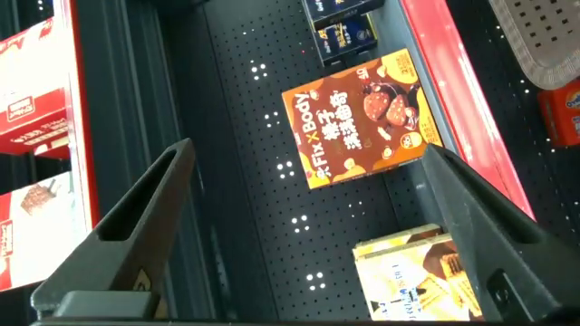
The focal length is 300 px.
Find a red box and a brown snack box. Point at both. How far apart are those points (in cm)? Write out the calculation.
Red box: pixel (33, 81), depth ≈ 48.6 cm
Brown snack box: pixel (363, 118), depth ≈ 37.3 cm
Offset in the image plane ≈ 52.6 cm
Depth offset = 48.6 - 37.3 = 11.3 cm
Total distance = √(offset in the image plane² + depth offset²) = √(52.6² + 11.3²) = 53.8 cm
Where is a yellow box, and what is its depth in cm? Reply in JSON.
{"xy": [417, 281], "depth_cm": 35.3}
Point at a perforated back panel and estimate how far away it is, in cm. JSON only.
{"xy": [254, 181], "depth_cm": 62.8}
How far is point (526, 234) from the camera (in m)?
0.081
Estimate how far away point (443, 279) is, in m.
0.347
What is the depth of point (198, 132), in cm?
66.6
